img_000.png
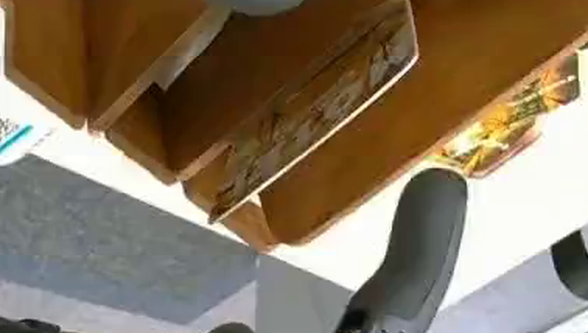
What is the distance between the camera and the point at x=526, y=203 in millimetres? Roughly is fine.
about 511 mm
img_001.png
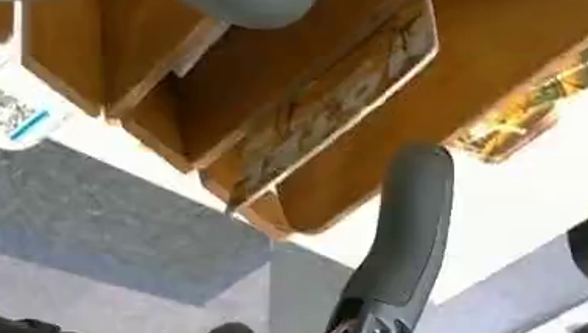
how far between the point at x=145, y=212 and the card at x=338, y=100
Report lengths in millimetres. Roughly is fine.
about 1575 mm
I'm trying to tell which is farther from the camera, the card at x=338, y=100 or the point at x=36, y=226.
the point at x=36, y=226
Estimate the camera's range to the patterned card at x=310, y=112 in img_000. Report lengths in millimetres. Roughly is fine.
about 146 mm
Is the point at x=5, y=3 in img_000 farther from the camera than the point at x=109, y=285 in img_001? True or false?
false
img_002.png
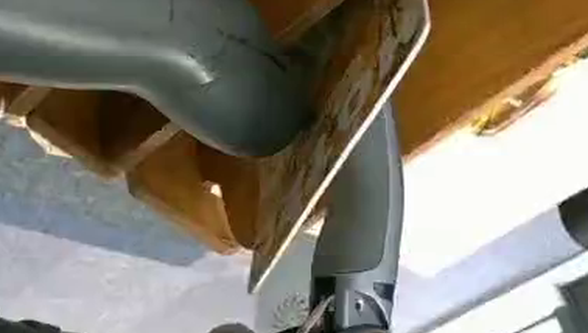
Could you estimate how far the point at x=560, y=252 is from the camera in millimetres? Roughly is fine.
about 3033 mm
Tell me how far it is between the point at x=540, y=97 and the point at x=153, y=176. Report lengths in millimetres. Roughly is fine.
about 306 mm
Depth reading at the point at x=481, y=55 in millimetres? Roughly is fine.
about 141 mm
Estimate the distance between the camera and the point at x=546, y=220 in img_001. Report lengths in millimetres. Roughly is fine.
about 555 mm
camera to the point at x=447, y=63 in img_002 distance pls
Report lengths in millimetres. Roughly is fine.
about 146 mm
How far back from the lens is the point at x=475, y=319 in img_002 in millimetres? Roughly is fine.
about 3406 mm
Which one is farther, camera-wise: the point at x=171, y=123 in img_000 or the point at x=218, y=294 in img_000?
the point at x=218, y=294 in img_000
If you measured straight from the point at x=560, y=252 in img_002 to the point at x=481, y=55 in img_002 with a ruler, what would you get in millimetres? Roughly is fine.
about 3158 mm
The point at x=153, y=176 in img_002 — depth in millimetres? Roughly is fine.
about 160 mm
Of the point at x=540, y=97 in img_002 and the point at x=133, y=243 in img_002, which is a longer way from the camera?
the point at x=133, y=243 in img_002
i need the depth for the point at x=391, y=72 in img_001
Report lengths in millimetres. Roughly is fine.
about 129 mm
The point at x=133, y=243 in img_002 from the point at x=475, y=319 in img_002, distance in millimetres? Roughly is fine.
about 2125 mm
